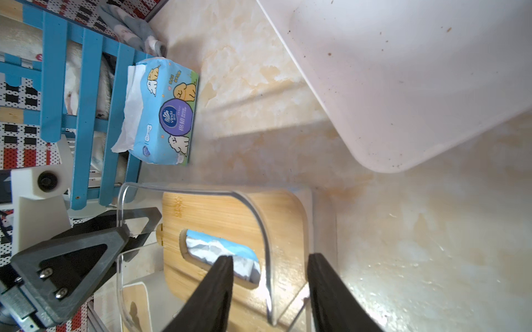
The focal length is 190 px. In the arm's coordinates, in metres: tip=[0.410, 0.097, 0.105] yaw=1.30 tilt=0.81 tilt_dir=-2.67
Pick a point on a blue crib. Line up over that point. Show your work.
Blue crib: at (47, 74)
Where the gripper would land: (327, 231)
Offset right in the image ≈ -0.341 m
Offset up in the image ≈ 0.178 m
Image right, in the arm's axes = (cos(yaw), sin(yaw)) = (cos(1.30), sin(1.30)) = (0.267, 0.964)
Image up, in the arm's axes = (-sin(yaw), cos(yaw)) = (-0.964, 0.267)
Move = offset right · image right + offset up · image up = -0.341 · (0.267, 0.964) + 0.178 · (-0.964, 0.267) = (-0.263, -0.281) m
New position = tip + move = (0.410, 0.097) + (-0.263, -0.281) = (0.147, -0.184) m
Length of the move = √((-0.263)² + (-0.281)²) = 0.385 m
Lined up to begin with (within 0.02 m)? 0.385 ≥ 0.02, so no
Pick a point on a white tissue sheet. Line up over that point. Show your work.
White tissue sheet: at (133, 106)
Where the gripper would land: (327, 231)
Offset right in the image ≈ -0.275 m
Offset up in the image ≈ 0.148 m
Image right, in the arm's axes = (cos(yaw), sin(yaw)) = (cos(1.30), sin(1.30)) = (0.267, 0.964)
Image up, in the arm's axes = (-sin(yaw), cos(yaw)) = (-0.964, 0.267)
Move = offset right · image right + offset up · image up = -0.275 · (0.267, 0.964) + 0.148 · (-0.964, 0.267) = (-0.216, -0.226) m
New position = tip + move = (0.410, 0.097) + (-0.216, -0.226) = (0.194, -0.129) m
Length of the move = √((-0.216)² + (-0.226)²) = 0.313 m
Lined up to begin with (within 0.02 m)? 0.313 ≥ 0.02, so no
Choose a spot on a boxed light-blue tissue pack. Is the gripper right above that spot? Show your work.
Boxed light-blue tissue pack: at (156, 134)
Where the gripper would land: (327, 231)
Offset right in the image ≈ -0.214 m
Offset up in the image ≈ 0.101 m
Image right, in the arm's axes = (cos(yaw), sin(yaw)) = (cos(1.30), sin(1.30)) = (0.267, 0.964)
Image up, in the arm's axes = (-sin(yaw), cos(yaw)) = (-0.964, 0.267)
Move = offset right · image right + offset up · image up = -0.214 · (0.267, 0.964) + 0.101 · (-0.964, 0.267) = (-0.155, -0.179) m
New position = tip + move = (0.410, 0.097) + (-0.155, -0.179) = (0.255, -0.082) m
Length of the move = √((-0.155)² + (-0.179)²) = 0.237 m
Lined up (within 0.02 m)? 0.237 ≥ 0.02, so no
